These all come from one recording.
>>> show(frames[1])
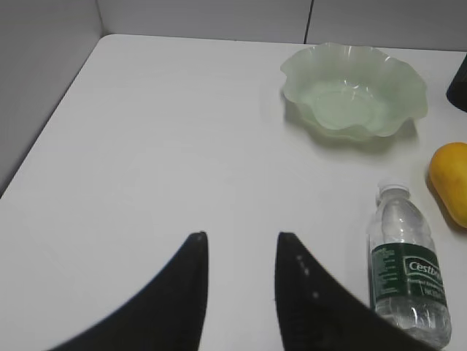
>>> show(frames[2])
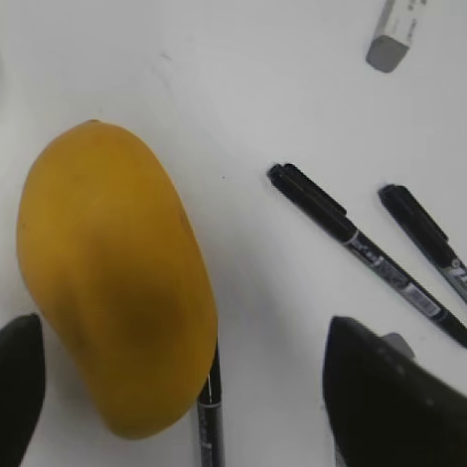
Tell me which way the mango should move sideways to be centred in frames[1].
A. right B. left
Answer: B.
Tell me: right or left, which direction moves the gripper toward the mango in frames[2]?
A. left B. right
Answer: A.
